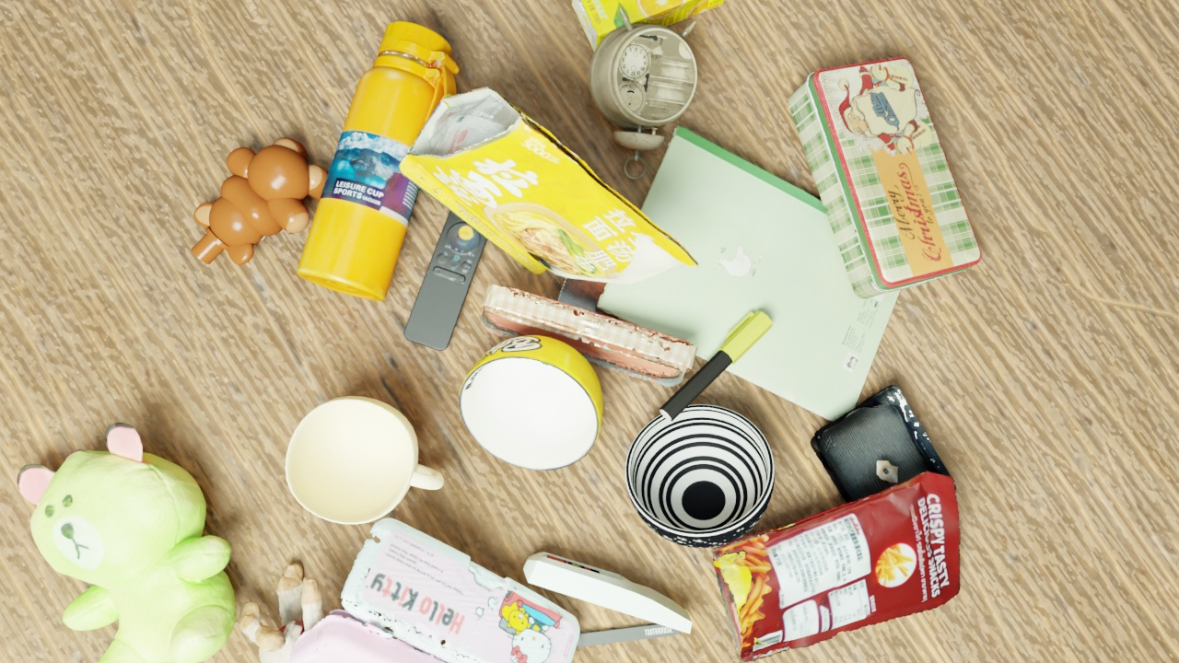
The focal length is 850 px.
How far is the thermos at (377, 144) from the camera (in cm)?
72.6
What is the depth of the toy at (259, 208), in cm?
73.0
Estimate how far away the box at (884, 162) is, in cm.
75.6
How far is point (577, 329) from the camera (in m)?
0.699
